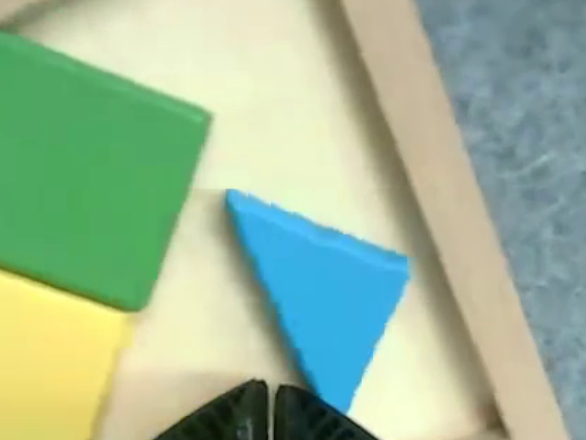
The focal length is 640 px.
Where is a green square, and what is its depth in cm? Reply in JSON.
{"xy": [74, 173], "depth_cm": 10.1}
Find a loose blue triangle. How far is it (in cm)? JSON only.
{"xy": [322, 294], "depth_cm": 10.8}
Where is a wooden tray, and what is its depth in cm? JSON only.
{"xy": [451, 222], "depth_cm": 10.7}
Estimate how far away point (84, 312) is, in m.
0.108
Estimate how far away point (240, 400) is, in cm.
11.4
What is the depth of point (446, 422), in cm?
12.2
